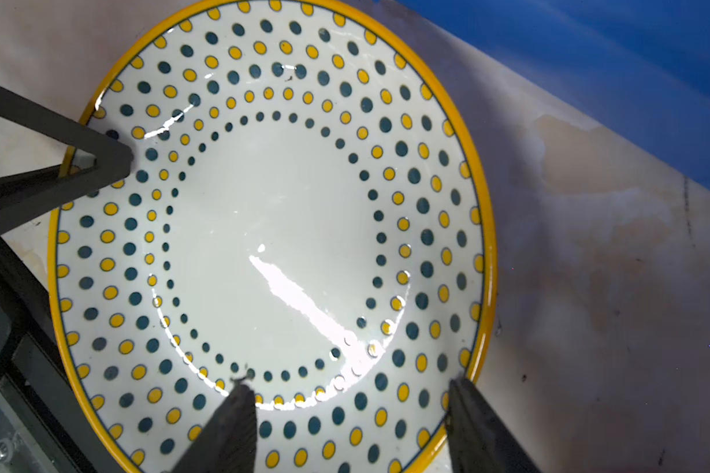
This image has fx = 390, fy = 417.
For the dotted plate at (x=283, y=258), what's the left/right correction for the gripper? [centimetres] Count right as positive.
Answer: -3.0
Along the gripper's forward direction, how far do the fingertips have left to the dotted plate? [centimetres]
Answer: 8.8
